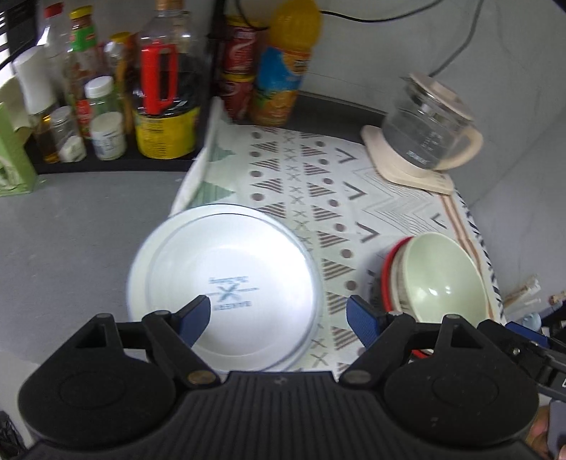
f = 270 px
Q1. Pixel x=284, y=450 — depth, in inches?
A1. 1.5 inches

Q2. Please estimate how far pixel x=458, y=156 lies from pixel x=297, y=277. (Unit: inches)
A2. 17.8 inches

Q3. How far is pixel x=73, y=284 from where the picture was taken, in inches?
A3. 9.8 inches

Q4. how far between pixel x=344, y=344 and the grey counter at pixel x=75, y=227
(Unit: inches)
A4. 15.5 inches

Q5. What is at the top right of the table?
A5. It's a clear glass jug with a beige lid and handle.

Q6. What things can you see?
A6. I can see a white plate, some bowls, a patterned cloth, a glass jug, bottles, jars and a black gripper.

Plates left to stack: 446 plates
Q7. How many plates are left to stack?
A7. There are 446 plates left to stack.

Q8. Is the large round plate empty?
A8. Yes, it's empty.

